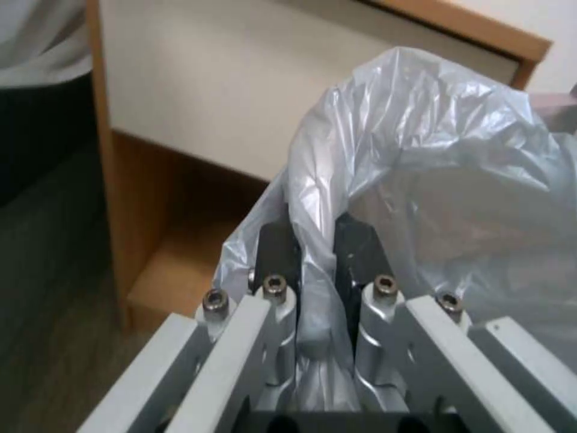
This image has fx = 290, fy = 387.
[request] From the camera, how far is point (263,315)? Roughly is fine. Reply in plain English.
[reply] 83 millimetres or so.
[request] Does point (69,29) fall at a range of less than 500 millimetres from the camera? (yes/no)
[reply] yes
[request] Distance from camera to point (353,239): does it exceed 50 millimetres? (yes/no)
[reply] yes
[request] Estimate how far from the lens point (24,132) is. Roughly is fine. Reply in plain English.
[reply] It's 317 millimetres away.
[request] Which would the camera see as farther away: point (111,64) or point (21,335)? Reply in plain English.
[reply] Point (21,335), it's more distant.
